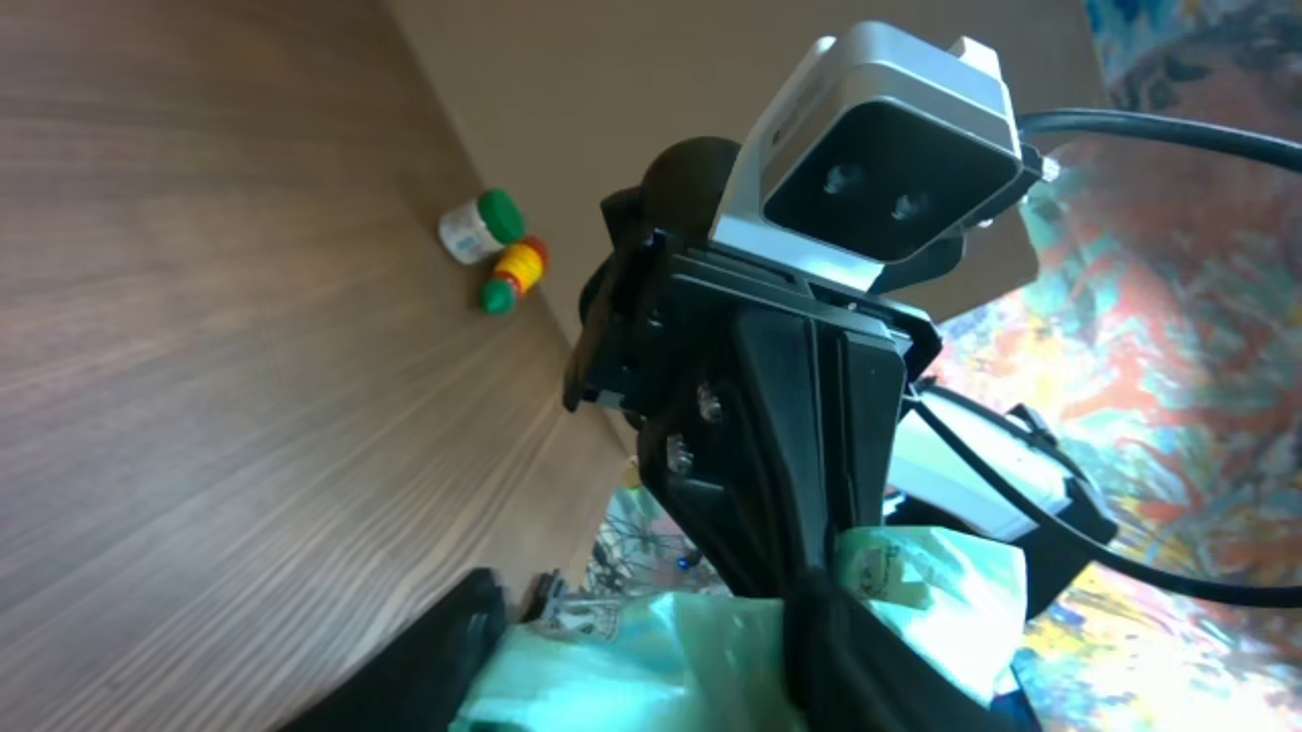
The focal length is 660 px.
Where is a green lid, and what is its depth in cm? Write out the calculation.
Location: (503, 220)
Edges: (486, 194), (515, 238)
Apparent size = √((515 − 486)² + (238 − 194)²) = 53 px
Actual size ≈ 5.9 cm
Distance = focal length × actual size / apparent size = 660 × 5.9 / 53 = 73.5 cm
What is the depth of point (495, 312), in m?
0.795
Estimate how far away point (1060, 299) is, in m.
1.985
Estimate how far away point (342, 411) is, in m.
0.514
